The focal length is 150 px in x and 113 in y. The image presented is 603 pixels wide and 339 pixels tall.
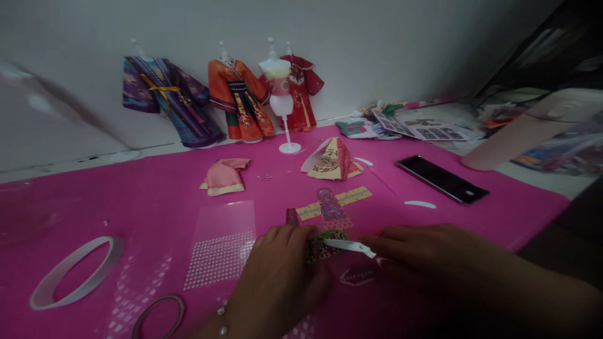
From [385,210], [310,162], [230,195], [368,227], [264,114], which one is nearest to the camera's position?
[368,227]

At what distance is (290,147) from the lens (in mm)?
414

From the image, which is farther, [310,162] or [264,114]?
[264,114]

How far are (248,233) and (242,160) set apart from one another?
0.701ft

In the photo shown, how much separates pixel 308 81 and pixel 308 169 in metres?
0.35

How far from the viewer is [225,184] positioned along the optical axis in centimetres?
29.5

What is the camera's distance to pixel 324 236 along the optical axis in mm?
227

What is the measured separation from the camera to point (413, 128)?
0.52 meters

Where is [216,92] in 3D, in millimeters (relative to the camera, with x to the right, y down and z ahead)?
(-192, -224, 313)

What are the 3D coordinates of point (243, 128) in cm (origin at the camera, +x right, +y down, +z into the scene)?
(-16.9, -15.4, 39.1)

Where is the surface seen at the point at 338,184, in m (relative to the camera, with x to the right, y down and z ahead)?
(0.067, 0.036, 0.312)

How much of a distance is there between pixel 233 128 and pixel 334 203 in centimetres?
35.9

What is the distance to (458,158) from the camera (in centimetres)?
38.3

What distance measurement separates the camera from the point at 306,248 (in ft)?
0.70

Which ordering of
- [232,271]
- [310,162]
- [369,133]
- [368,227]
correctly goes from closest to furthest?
[232,271] < [368,227] < [310,162] < [369,133]

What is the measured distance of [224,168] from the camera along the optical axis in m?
0.32

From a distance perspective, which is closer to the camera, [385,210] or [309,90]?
[385,210]

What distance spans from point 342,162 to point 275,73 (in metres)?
0.24

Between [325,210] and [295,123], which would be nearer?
[325,210]

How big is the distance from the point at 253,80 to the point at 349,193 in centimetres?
39.7

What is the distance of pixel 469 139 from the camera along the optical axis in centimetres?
45.7

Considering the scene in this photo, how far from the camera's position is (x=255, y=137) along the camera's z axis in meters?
0.42

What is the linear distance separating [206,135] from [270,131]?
0.565 ft
